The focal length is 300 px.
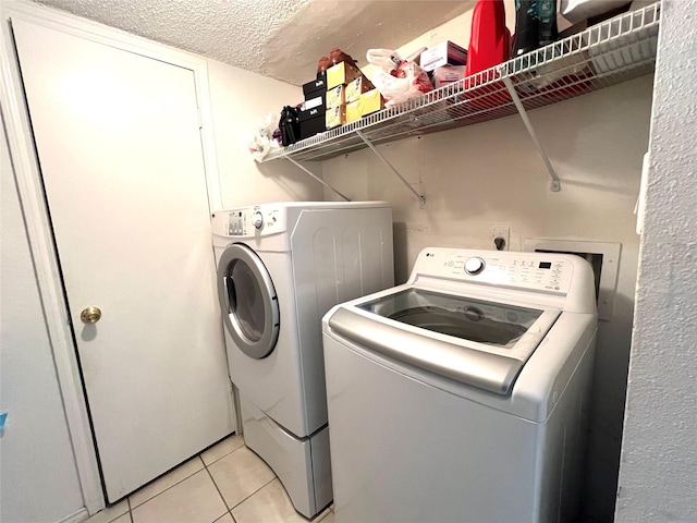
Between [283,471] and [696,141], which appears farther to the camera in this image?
[283,471]

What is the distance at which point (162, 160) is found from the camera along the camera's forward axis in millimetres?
1513

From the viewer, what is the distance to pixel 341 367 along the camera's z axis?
964 millimetres

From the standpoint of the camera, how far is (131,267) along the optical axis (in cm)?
145

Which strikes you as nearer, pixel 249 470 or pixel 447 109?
pixel 447 109

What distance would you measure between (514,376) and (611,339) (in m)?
0.81

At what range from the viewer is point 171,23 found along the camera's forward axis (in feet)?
4.45

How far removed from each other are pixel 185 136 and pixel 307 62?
2.68ft

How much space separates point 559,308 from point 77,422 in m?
2.01

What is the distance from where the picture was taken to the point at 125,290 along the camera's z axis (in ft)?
4.73

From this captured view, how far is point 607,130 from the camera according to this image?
1.04 metres

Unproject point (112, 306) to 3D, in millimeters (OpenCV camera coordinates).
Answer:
(-1112, 213, 1411)

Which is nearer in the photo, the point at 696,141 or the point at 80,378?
the point at 696,141

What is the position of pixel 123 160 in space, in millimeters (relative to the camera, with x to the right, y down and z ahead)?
(-1054, -472, 1401)

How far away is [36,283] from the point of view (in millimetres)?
1223

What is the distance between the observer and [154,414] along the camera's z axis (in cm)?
157

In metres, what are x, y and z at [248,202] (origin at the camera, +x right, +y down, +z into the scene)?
(-0.62, -0.37, 1.86)

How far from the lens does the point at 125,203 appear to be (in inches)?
55.9

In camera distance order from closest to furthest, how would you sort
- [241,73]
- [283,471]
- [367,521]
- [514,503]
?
[514,503], [367,521], [283,471], [241,73]

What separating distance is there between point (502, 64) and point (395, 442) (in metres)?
1.09

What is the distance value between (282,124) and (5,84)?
1057 millimetres

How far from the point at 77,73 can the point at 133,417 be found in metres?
1.60

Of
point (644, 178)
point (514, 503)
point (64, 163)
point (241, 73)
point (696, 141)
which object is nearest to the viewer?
point (696, 141)
